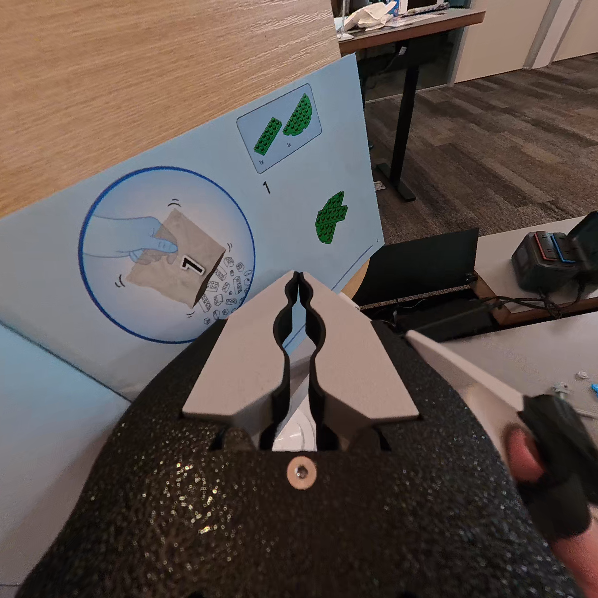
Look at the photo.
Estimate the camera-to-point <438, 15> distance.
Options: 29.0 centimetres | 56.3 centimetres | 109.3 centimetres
109.3 centimetres
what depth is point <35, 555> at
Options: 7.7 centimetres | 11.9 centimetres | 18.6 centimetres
7.7 centimetres
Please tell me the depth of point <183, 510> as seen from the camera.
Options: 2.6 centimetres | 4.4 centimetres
4.4 centimetres
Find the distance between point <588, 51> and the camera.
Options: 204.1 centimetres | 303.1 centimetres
303.1 centimetres
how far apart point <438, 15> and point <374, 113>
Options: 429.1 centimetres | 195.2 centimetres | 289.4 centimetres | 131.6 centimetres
195.2 centimetres
